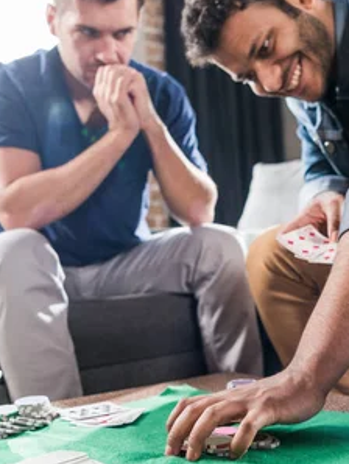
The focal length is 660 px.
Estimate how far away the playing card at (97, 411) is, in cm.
107.0
